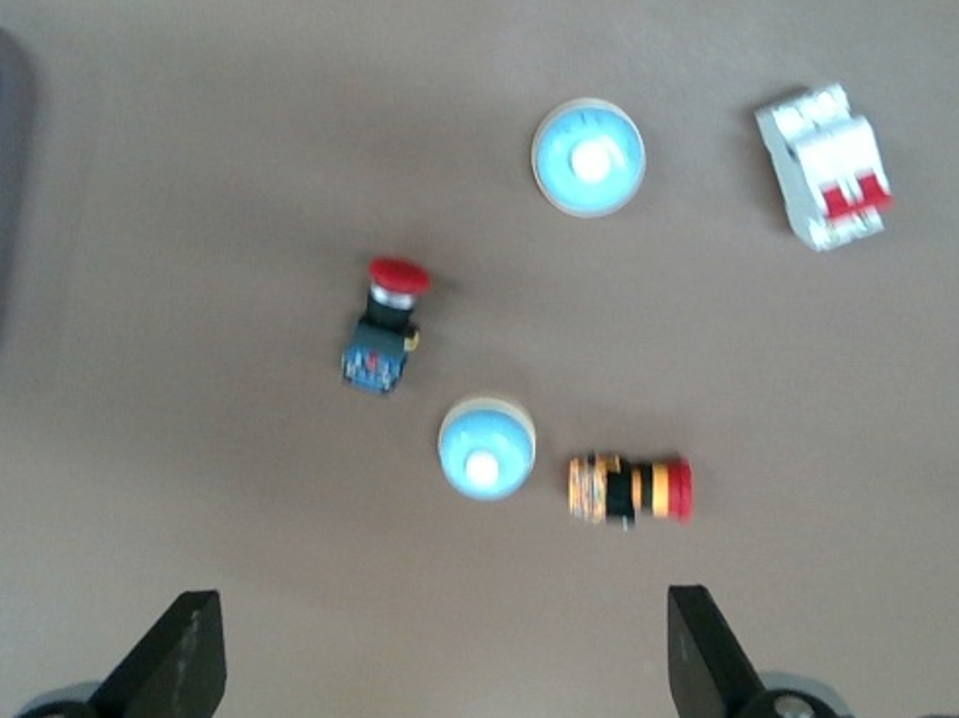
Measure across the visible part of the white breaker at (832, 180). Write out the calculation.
Actual size ≈ 8.1 cm
Endpoints: (804, 94), (852, 241)
Apparent size = √((852 - 804)² + (241 - 94)²) = 155 px
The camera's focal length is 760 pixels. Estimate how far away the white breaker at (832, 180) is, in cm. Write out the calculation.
Depth = focal length · actual size / apparent size = 760 · 8.1 / 155 = 39.7 cm
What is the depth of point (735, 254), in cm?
45.3
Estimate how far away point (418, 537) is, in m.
0.527
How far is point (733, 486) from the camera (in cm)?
49.7
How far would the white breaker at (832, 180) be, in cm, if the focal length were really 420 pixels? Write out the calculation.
Depth = focal length · actual size / apparent size = 420 · 8.1 / 155 = 21.9 cm
